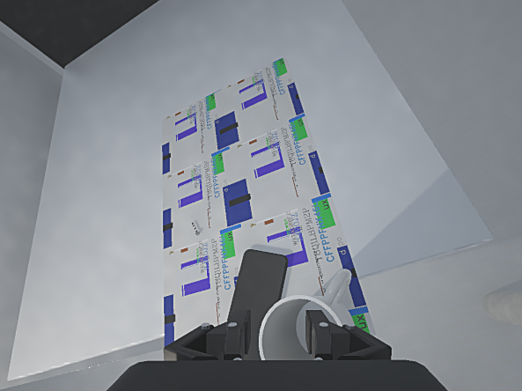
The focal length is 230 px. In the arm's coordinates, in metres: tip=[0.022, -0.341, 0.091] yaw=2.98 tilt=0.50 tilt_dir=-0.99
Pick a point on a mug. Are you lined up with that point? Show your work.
Mug: pixel (290, 322)
Spot straight below the gripper: (319, 312)
Offset right in the picture ≈ -0.031 m
Offset up in the picture ≈ -0.011 m
Picture right, in the arm's axes = (cos(yaw), sin(yaw)) = (cos(2.98), sin(2.98)) = (-0.987, 0.161)
Picture up, in the arm's axes = (-sin(yaw), cos(yaw)) = (-0.161, -0.987)
Move = offset right × picture right + offset up × picture up = -0.031 × (-0.987, 0.161) + (-0.011) × (-0.161, -0.987) = (0.032, 0.006) m
Target = tip + move = (0.022, -0.341) + (0.032, 0.006) = (0.054, -0.335) m
Distance to move = √(0.032² + 0.006²) = 0.033 m
Lined up (within 0.02 m)? 0.033 ≥ 0.02, so no
